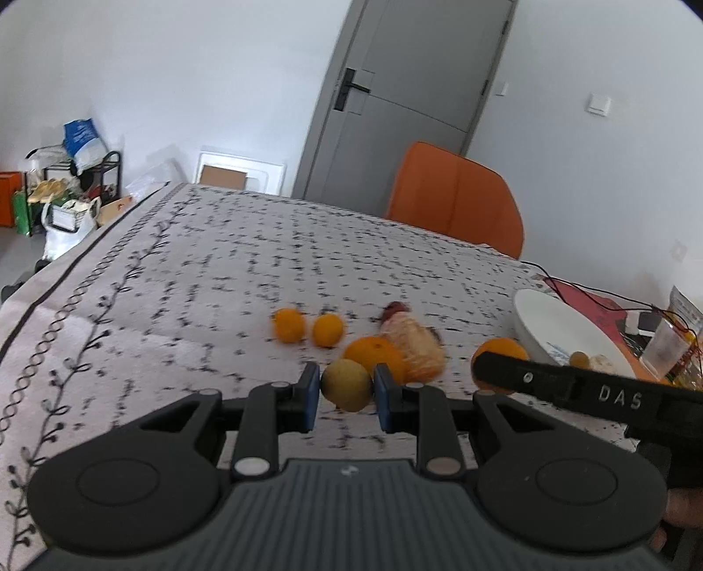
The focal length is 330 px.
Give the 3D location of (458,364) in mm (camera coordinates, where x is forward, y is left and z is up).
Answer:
(275, -98, -63)

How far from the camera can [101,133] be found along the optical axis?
1255 mm

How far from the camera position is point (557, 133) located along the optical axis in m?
1.038

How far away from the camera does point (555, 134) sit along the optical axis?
1.050 metres

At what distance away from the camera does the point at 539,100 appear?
1.122 m

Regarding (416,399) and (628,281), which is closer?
(416,399)

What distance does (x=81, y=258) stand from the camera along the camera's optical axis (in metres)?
0.227

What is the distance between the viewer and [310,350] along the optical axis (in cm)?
23.7

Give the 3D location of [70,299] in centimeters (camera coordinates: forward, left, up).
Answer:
(18.5, 21.5, -0.5)

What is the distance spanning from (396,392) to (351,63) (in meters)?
1.712

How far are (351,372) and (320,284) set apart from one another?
18.2 cm

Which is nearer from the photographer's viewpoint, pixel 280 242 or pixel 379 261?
pixel 280 242

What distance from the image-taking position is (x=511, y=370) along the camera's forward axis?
14.1cm

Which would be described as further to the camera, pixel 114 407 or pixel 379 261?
pixel 379 261

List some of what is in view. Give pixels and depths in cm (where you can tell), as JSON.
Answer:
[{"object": "plastic cup", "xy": [666, 347]}, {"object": "grey door", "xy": [409, 88], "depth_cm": 145.6}, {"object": "pale peeled fruit", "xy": [415, 347], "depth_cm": 23.6}, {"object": "rack", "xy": [66, 176]}, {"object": "orange chair", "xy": [457, 200], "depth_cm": 86.7}, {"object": "small yellow-green round fruit", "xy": [346, 384], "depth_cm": 13.1}]

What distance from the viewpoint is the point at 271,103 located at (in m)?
1.407

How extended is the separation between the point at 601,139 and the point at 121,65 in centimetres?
222.8

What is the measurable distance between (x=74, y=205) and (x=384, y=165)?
5.305 feet
